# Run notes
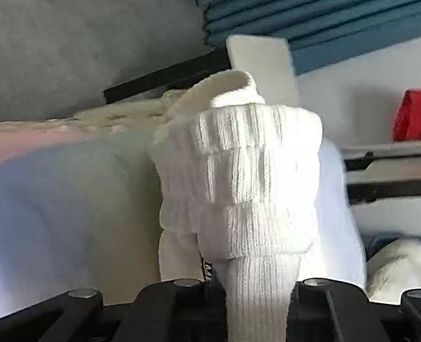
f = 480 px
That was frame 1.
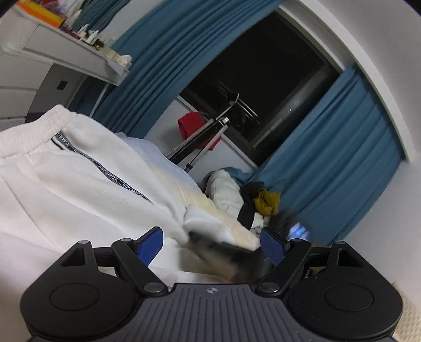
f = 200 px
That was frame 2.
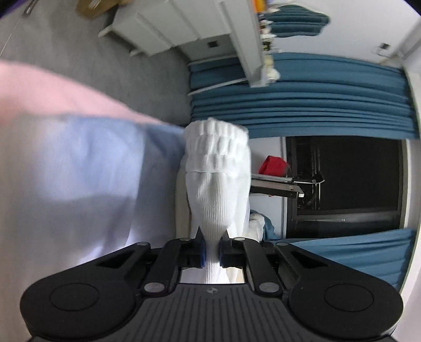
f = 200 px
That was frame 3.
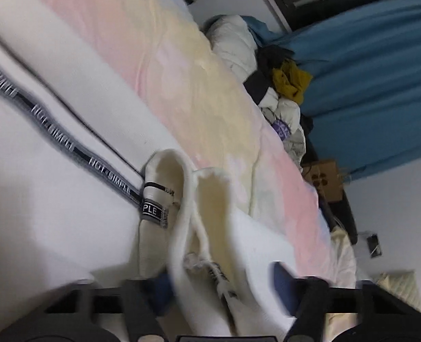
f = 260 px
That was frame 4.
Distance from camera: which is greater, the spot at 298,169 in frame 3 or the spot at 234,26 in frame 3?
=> the spot at 298,169 in frame 3
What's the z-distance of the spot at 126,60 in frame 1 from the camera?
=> 1.49 m
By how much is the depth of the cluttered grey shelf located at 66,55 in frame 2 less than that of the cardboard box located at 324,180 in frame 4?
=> 1.03 m
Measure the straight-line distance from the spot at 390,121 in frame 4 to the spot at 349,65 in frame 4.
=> 0.59 m
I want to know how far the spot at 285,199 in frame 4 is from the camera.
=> 0.57 m
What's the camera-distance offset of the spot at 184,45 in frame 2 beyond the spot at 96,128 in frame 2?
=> 1.16 m
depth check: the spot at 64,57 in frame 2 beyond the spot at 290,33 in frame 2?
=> no
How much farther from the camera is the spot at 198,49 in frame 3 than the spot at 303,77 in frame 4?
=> 0.30 m
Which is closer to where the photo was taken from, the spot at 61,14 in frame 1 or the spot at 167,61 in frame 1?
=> the spot at 61,14 in frame 1
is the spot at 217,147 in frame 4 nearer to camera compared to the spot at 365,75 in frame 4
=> yes
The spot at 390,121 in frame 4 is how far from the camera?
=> 1.59 m
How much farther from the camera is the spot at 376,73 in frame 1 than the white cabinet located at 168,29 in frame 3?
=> 0.95 m
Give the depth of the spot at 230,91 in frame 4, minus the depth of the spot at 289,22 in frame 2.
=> -0.99 m
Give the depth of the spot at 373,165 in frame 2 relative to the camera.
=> 1.72 m
